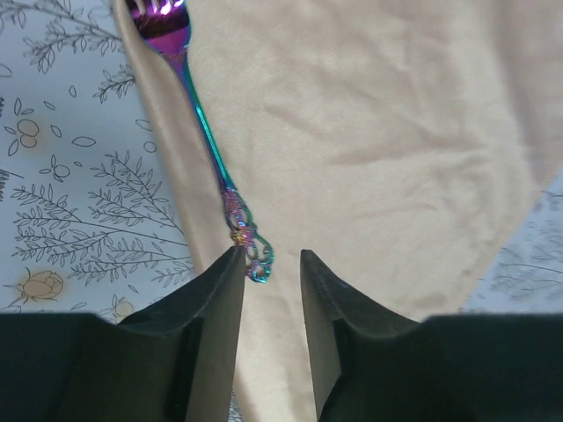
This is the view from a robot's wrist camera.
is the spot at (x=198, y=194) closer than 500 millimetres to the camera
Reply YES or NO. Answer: YES.
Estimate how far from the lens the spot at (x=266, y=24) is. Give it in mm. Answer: 183 millimetres.
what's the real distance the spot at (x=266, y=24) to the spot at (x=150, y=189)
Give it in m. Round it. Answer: 0.11 metres.
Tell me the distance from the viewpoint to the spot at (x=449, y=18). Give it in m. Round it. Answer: 0.21 metres.
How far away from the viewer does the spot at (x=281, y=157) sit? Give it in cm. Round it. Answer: 21 centimetres.
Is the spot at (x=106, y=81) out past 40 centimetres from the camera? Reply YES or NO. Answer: NO.
